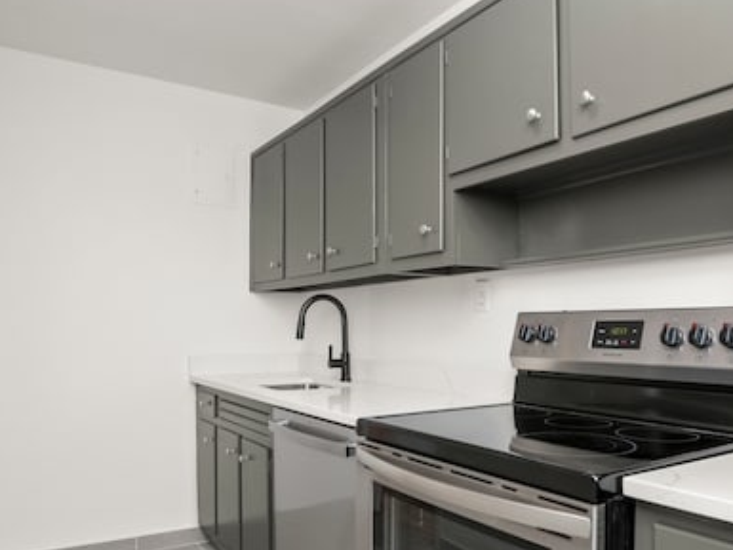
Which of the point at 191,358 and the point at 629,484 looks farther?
the point at 191,358

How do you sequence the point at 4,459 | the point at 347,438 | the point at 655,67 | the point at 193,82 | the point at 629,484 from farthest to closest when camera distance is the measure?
the point at 193,82, the point at 4,459, the point at 347,438, the point at 655,67, the point at 629,484

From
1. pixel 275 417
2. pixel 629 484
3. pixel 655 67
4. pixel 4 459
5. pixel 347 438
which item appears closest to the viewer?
pixel 629 484

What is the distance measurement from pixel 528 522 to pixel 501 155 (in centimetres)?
105

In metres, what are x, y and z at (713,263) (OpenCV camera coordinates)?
(0.90, -0.03, 1.58)

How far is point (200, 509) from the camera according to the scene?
318 centimetres

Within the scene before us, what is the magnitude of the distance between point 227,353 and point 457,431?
86.2 inches

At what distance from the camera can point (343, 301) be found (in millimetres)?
3327

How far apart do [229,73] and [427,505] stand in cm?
255

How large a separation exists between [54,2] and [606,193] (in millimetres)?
2262

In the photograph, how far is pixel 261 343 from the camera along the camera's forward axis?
3.52 metres

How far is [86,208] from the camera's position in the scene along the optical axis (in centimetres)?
312

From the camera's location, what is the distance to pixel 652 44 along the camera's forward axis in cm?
140

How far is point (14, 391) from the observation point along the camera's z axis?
291 centimetres

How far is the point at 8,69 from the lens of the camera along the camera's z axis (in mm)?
3019

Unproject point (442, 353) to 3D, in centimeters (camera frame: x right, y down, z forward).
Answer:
(32, 33, 253)

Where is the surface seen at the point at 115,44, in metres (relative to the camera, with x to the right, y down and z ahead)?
(-1.14, -1.04, 2.96)

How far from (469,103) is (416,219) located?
42cm

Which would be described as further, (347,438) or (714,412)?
(347,438)

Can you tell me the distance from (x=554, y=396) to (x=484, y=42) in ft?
3.51

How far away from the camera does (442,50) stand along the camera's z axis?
6.69 feet

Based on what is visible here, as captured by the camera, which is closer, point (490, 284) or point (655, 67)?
point (655, 67)

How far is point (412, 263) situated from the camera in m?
2.15
